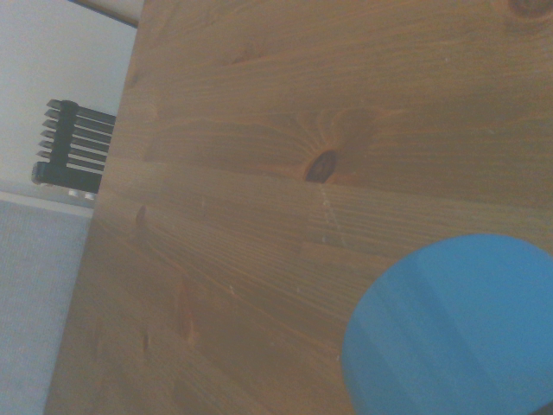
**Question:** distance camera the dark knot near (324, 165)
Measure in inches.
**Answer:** 12.6

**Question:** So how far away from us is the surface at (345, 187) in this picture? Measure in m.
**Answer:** 0.299

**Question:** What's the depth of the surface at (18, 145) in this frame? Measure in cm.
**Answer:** 138.9

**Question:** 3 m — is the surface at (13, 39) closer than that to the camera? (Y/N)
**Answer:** Y.

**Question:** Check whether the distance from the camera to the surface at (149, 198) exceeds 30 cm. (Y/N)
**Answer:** Y.

